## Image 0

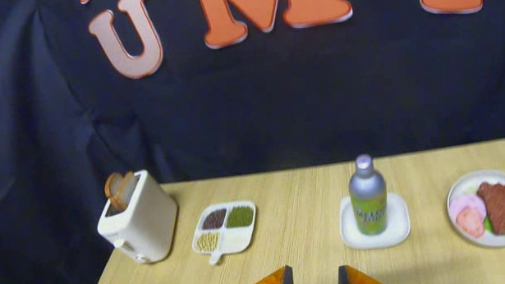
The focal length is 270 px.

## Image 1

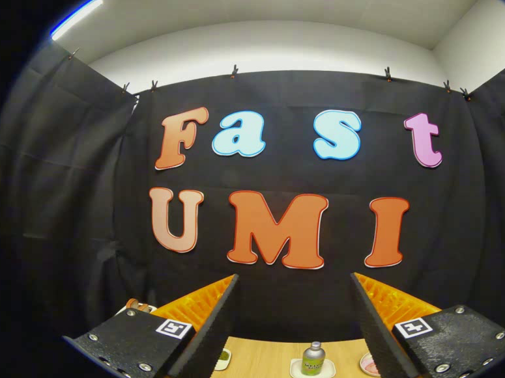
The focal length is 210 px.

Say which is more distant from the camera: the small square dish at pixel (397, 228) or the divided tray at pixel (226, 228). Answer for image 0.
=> the divided tray
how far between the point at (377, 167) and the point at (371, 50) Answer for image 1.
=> roughly 1.419 m
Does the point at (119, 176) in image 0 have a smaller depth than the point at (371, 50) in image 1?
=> yes
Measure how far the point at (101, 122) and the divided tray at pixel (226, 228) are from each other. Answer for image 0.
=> roughly 0.768 m
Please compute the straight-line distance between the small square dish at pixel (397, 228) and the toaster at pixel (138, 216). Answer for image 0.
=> roughly 0.551 m
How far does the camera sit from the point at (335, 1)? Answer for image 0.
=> roughly 0.480 m
